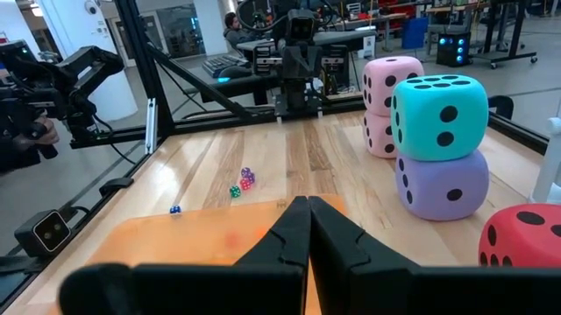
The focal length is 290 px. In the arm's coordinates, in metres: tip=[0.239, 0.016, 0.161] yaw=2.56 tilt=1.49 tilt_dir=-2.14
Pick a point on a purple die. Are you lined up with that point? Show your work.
Purple die: pixel (443, 187)
Spot straight below the gripper: below the image
Offset right in the image ≈ 0.157 m
Offset up in the image ≈ 0.186 m
Image right, in the arm's axes = (cos(yaw), sin(yaw)) = (cos(2.56), sin(2.56)) = (-0.836, 0.549)
Image up, in the arm's axes = (-sin(yaw), cos(yaw)) = (-0.549, -0.836)
Move = offset right * image right + offset up * image up = 0.157 * (-0.836, 0.549) + 0.186 * (-0.549, -0.836) = (-0.233, -0.069) m
New position = tip + move = (0.239, 0.016) + (-0.233, -0.069) = (0.006, -0.053) m
Distance to move = sqrt((-0.233)^2 + (-0.069)^2) = 0.243 m
Lined up (within 0.02 m)? 0.243 >= 0.02, so no
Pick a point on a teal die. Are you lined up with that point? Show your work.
Teal die: pixel (439, 101)
Spot straight below the gripper: below the image
Offset right in the image ≈ 0.146 m
Offset up in the image ≈ 0.192 m
Image right, in the arm's axes = (cos(yaw), sin(yaw)) = (cos(2.56), sin(2.56)) = (-0.836, 0.549)
Image up, in the arm's axes = (-sin(yaw), cos(yaw)) = (-0.549, -0.836)
Move = offset right * image right + offset up * image up = 0.146 * (-0.836, 0.549) + 0.192 * (-0.549, -0.836) = (-0.227, -0.080) m
New position = tip + move = (0.239, 0.016) + (-0.227, -0.080) = (0.012, -0.064) m
Distance to move = sqrt((-0.227)^2 + (-0.080)^2) = 0.241 m
Lined up (within 0.02 m)? 0.241 >= 0.02, so no
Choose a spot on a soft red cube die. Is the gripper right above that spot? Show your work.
Soft red cube die: pixel (521, 235)
Spot straight below the gripper: below the image
Offset right in the image ≈ 0.156 m
Offset up in the image ≈ 0.075 m
Image right, in the arm's axes = (cos(yaw), sin(yaw)) = (cos(2.56), sin(2.56)) = (-0.836, 0.549)
Image up, in the arm's axes = (-sin(yaw), cos(yaw)) = (-0.549, -0.836)
Move = offset right * image right + offset up * image up = 0.156 * (-0.836, 0.549) + 0.075 * (-0.549, -0.836) = (-0.172, 0.023) m
New position = tip + move = (0.239, 0.016) + (-0.172, 0.023) = (0.067, 0.039) m
Distance to move = sqrt((-0.172)^2 + 0.023^2) = 0.174 m
Lined up (within 0.02 m)? 0.174 >= 0.02, so no
